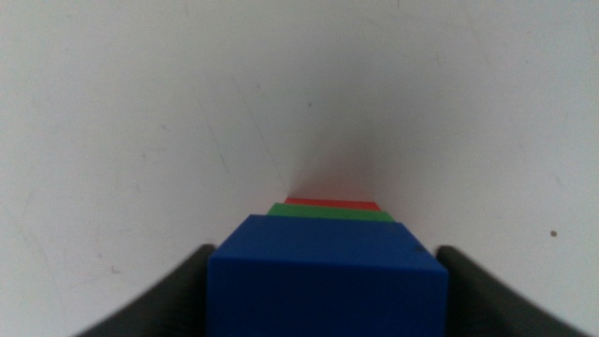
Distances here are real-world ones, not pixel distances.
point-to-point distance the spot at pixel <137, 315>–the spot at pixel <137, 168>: 16.2 cm
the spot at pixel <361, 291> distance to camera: 9.5 cm
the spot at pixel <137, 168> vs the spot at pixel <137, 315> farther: the spot at pixel <137, 168>
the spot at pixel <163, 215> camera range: 23.1 cm
